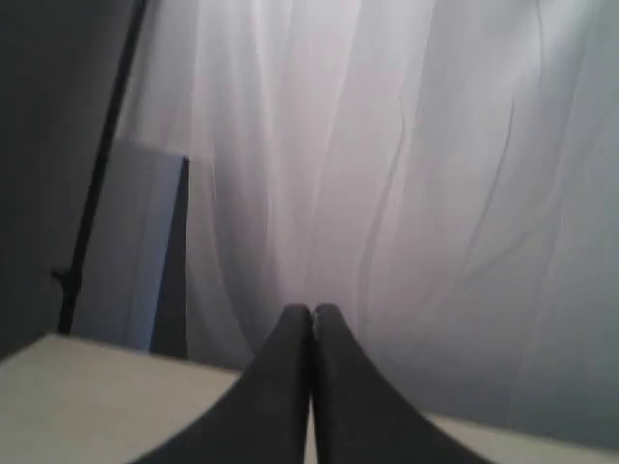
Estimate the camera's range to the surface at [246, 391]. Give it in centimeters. That's 7.7 cm.
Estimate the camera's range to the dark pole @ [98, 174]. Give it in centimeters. It's about 83.2 cm away.
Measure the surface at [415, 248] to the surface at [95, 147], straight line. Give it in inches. I get 25.6 in.
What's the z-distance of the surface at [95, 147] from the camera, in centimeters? I'd estimate 95.1 cm.
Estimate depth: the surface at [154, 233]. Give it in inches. The surface at [154, 233] sits about 43.9 in away.
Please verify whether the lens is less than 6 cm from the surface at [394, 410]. Nope.
